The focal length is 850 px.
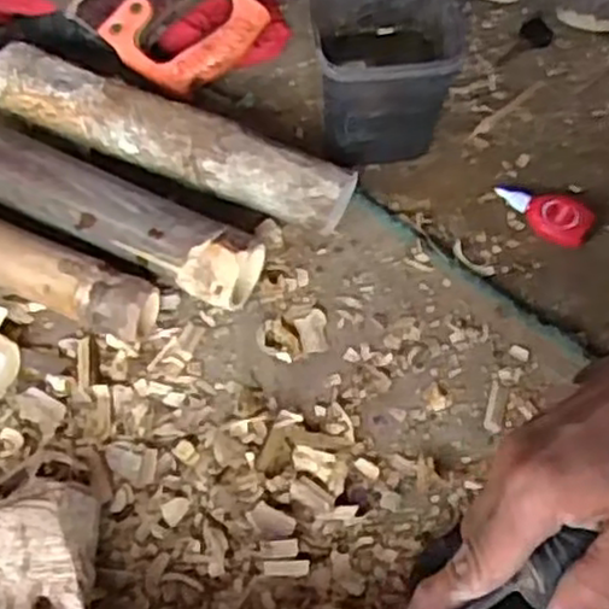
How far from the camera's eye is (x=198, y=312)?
2.071ft

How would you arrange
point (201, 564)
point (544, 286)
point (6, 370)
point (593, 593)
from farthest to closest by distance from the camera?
point (544, 286) → point (6, 370) → point (201, 564) → point (593, 593)

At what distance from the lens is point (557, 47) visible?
2.629 feet

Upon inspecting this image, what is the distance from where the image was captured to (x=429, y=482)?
0.565 m

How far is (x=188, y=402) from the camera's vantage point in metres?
0.593

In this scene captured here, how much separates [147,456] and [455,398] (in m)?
0.214

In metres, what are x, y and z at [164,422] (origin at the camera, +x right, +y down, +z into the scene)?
(-0.095, 0.080, 0.585)

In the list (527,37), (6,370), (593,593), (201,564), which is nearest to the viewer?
(593,593)

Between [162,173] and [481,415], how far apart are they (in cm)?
30.8

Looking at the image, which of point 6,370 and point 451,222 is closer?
point 6,370

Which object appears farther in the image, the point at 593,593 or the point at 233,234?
the point at 233,234

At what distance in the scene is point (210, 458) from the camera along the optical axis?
571 millimetres

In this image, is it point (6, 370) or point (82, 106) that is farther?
point (82, 106)

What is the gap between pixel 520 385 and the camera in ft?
1.987

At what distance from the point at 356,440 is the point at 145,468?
0.141 metres

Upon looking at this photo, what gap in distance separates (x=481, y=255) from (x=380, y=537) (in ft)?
0.792

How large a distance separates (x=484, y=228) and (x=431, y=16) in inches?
7.11

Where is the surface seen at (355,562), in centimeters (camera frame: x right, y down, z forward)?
(3.2, 16.1, 53.9)

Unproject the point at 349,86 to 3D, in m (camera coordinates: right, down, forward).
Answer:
(0.032, -0.158, 0.610)

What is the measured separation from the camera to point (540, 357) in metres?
0.615

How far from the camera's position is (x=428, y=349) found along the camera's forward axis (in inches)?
24.42

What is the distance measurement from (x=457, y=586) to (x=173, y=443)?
0.252 metres

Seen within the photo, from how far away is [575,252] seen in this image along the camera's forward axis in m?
0.673
